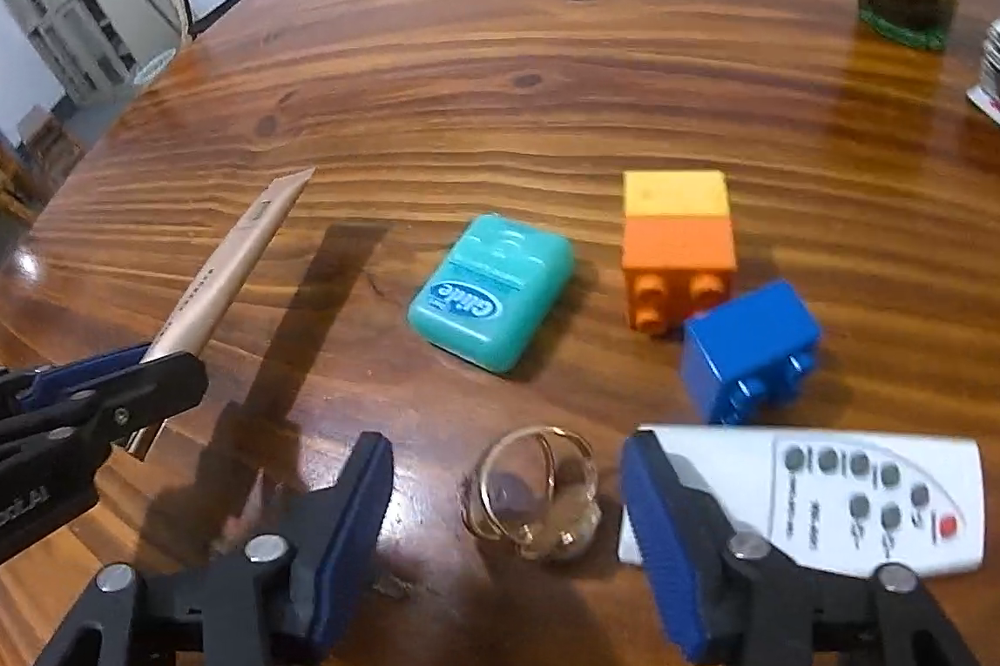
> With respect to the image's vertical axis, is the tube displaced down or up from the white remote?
up
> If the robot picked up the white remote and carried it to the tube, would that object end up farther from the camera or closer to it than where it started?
farther
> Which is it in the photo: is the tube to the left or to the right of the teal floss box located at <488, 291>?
left
